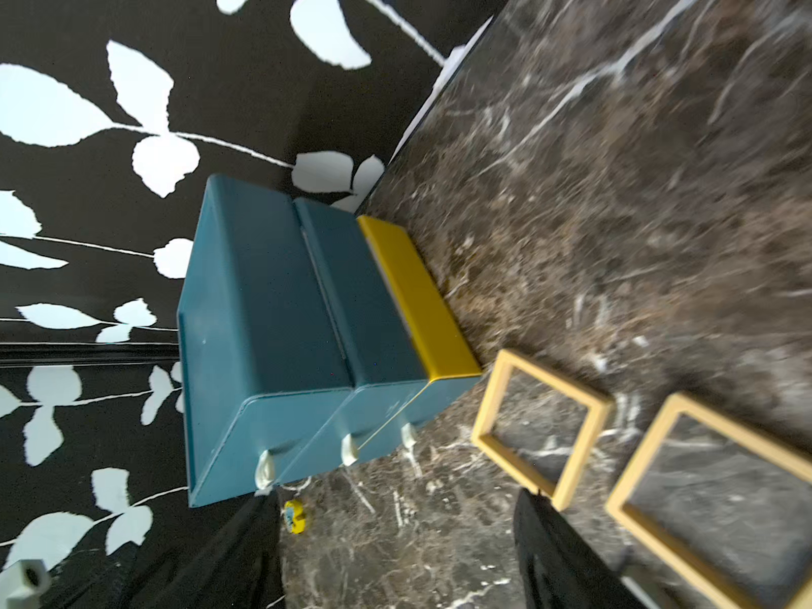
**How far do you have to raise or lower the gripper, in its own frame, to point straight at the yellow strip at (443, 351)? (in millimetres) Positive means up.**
-83

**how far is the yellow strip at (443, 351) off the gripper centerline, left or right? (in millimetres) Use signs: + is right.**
44

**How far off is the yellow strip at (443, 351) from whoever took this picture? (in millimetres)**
315

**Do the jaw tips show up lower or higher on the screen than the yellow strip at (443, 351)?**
lower

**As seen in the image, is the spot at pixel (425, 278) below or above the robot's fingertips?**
above

